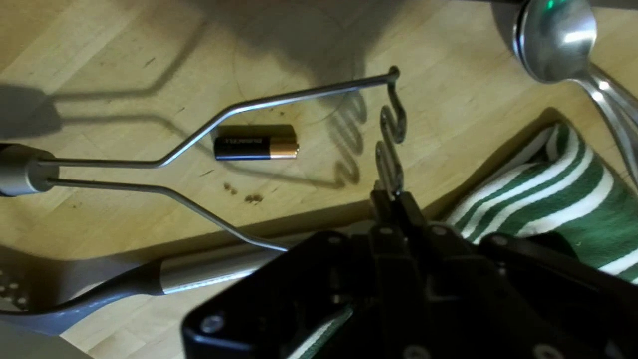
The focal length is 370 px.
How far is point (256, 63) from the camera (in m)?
0.204
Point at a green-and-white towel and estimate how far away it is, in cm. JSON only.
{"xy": [555, 192], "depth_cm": 22.5}
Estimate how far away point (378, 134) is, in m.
0.227
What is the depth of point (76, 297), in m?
0.242
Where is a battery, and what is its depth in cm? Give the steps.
Location: (260, 147)
Edges: (214, 148), (298, 148)
Apparent size = 298 - 214 = 84 px
Physical size ≈ 4.9 cm
Distance from the camera = focal length · physical size / apparent size = 370 · 4.9 / 84 = 21.6 cm
